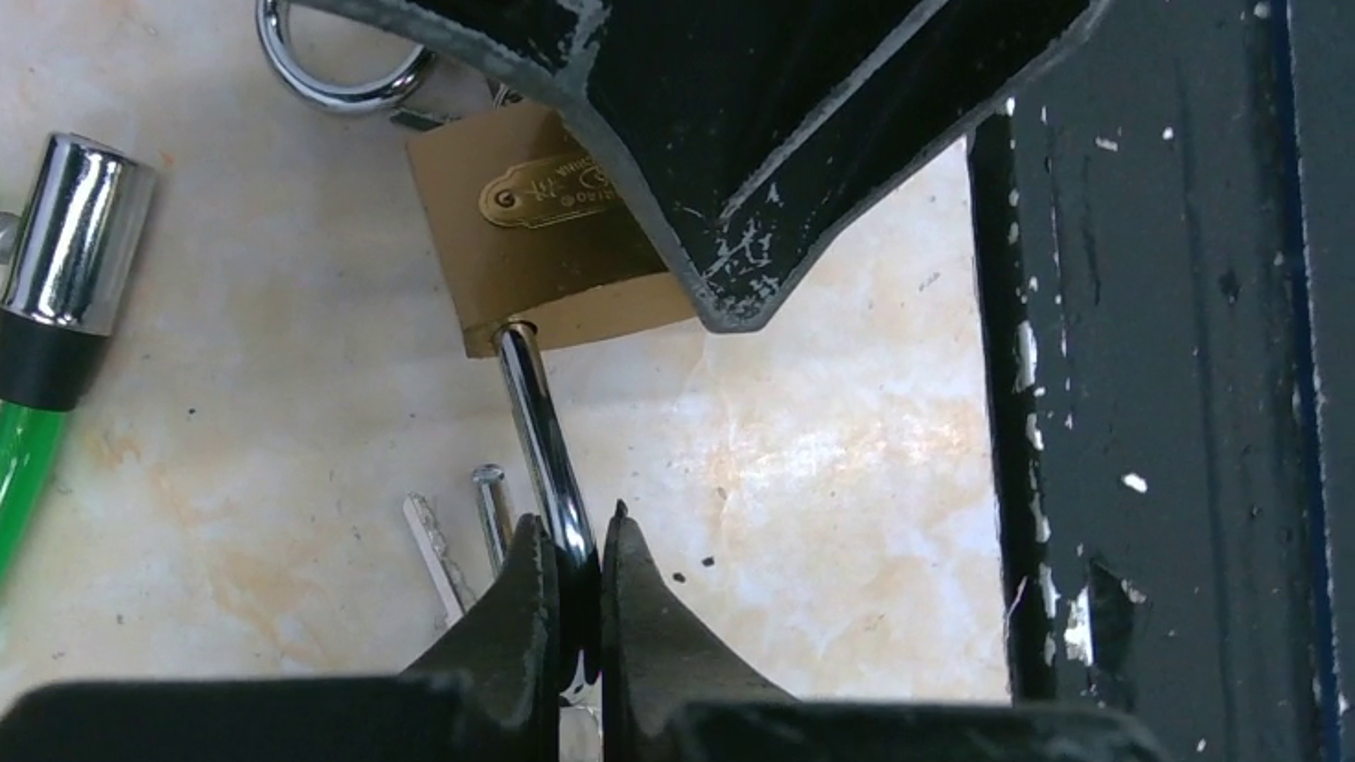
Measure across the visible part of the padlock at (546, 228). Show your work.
Physical size ~ 4.9 cm
Edges: (507, 105), (582, 342)
Size in pixels = sqrt((582 - 507)**2 + (342 - 105)**2) = 249 px
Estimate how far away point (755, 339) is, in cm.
18.4
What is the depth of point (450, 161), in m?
0.152
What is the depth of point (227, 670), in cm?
18.8
